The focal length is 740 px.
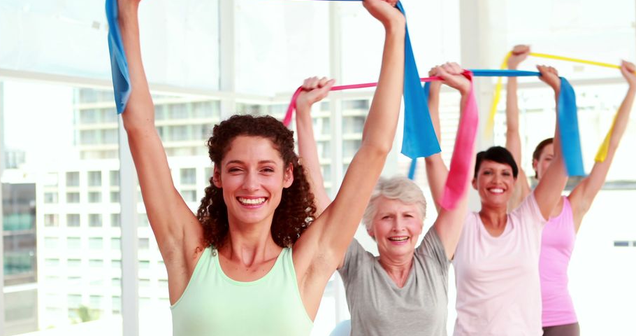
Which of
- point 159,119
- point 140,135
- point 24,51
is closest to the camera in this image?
point 140,135

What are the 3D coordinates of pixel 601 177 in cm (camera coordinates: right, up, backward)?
(156, -5, -403)

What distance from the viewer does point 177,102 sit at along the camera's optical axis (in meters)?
5.82

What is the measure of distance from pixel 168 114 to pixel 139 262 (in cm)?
121

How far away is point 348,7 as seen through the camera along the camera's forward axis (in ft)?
19.7

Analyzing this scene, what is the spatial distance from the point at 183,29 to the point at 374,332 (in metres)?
3.63

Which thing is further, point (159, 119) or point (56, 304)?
point (159, 119)

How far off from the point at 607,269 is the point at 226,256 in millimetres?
4104

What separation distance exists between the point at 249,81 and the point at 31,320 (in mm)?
2587

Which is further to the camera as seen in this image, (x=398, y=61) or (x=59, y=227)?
(x=59, y=227)

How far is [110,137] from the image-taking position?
5001 millimetres

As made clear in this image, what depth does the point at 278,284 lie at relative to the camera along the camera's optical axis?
1792 mm

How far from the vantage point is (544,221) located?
3300mm

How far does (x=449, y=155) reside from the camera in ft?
18.8

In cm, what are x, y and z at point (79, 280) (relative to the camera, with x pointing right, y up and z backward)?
(-156, -73, -487)

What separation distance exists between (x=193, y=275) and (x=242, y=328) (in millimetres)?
178

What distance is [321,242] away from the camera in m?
1.91

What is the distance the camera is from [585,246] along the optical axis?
5.28m

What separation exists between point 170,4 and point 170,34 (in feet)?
0.69

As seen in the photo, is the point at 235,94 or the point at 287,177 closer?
the point at 287,177

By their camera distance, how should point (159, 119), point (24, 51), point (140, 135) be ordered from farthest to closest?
1. point (159, 119)
2. point (24, 51)
3. point (140, 135)

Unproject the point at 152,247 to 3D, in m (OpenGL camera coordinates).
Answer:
(-1.24, -0.59, -5.53)

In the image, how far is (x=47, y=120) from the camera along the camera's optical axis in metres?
4.60
